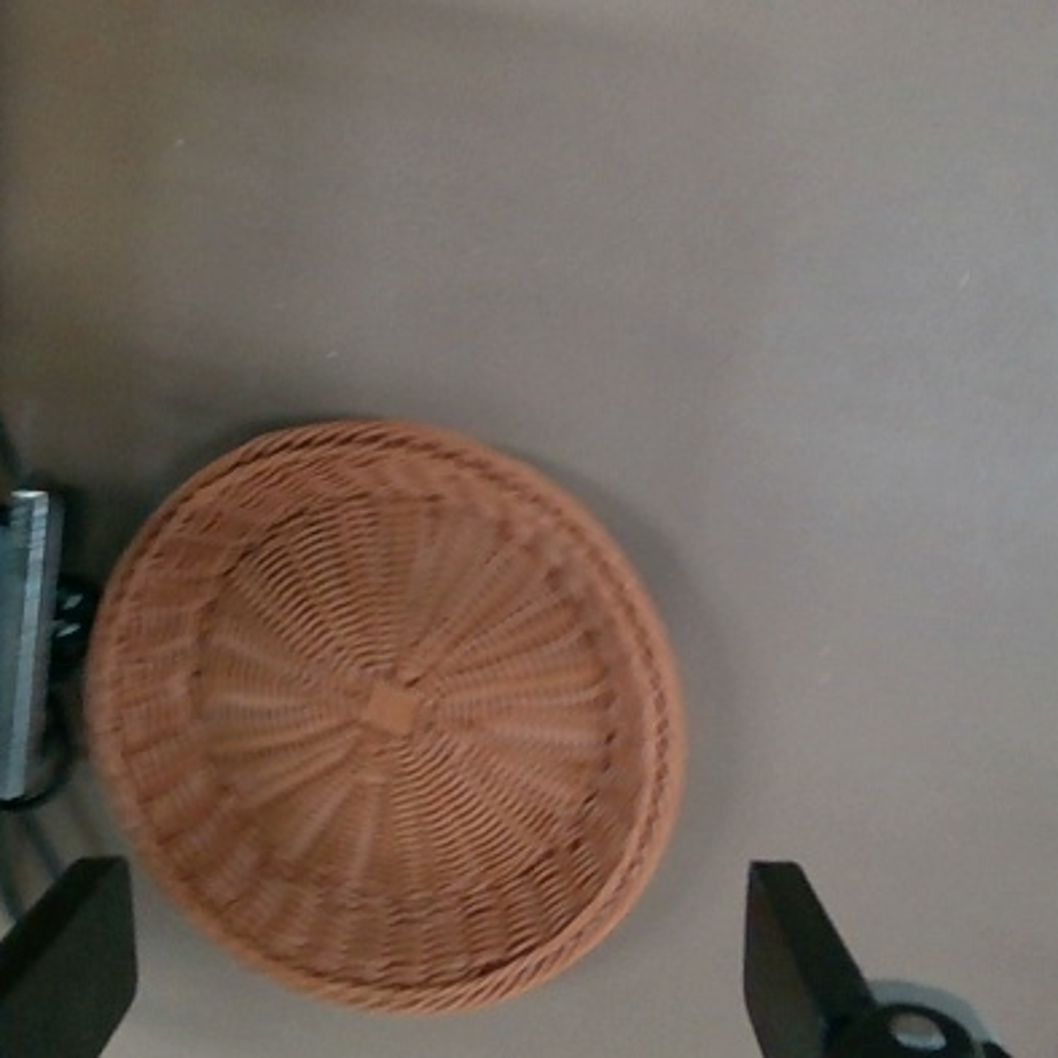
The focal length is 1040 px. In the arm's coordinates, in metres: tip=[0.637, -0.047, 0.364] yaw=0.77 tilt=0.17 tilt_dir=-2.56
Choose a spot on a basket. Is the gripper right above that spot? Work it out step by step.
Basket: at (390, 720)
Spot straight below the gripper: (605, 568)
Offset right in the image ≈ -0.112 m
Offset up in the image ≈ -0.087 m
Image right, in the arm's axes = (cos(yaw), sin(yaw)) = (cos(0.77), sin(0.77)) = (0.718, 0.696)
Image up, in the arm's axes = (-sin(yaw), cos(yaw)) = (-0.696, 0.718)
Move = offset right * image right + offset up * image up = -0.112 * (0.718, 0.696) + (-0.087) * (-0.696, 0.718) = (-0.020, -0.140) m
Goal = tip + move = (0.637, -0.047) + (-0.020, -0.140) = (0.617, -0.187) m
Distance to move = sqrt((-0.020)^2 + (-0.140)^2) = 0.141 m
Lined up (within 0.02 m)? 0.141 >= 0.02, so no
